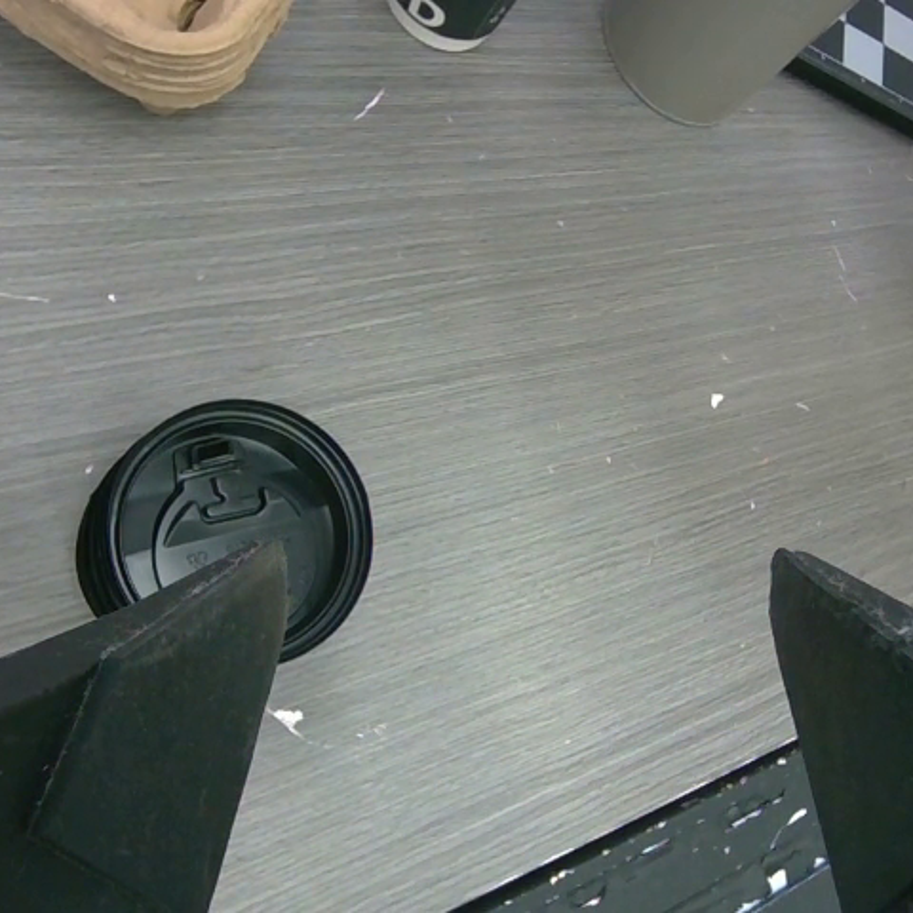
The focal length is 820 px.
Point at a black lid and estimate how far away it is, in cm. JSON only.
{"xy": [234, 476], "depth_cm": 28.9}
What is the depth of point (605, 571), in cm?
41.5
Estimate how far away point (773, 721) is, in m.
0.44
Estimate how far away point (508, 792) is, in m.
0.37
